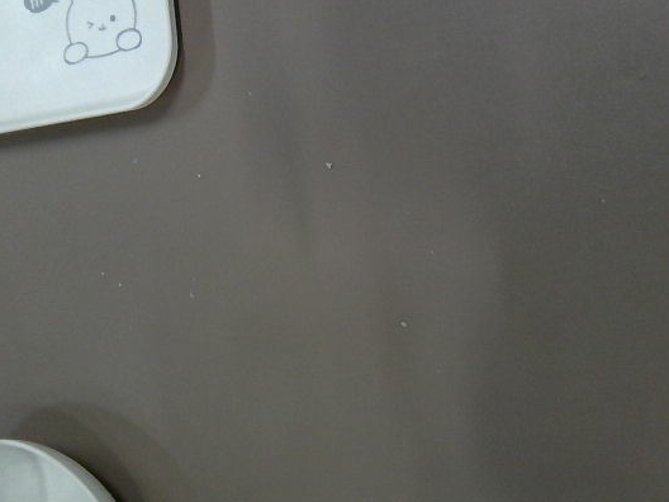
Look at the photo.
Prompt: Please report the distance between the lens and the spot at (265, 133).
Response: Maybe 30.9 cm.

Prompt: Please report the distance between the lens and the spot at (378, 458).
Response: Maybe 30.3 cm.

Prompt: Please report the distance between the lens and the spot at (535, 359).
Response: Maybe 26.4 cm.

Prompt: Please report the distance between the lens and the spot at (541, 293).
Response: Maybe 26.0 cm.

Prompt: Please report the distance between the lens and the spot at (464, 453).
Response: Maybe 28.3 cm.

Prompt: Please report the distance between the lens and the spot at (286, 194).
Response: Maybe 30.7 cm.

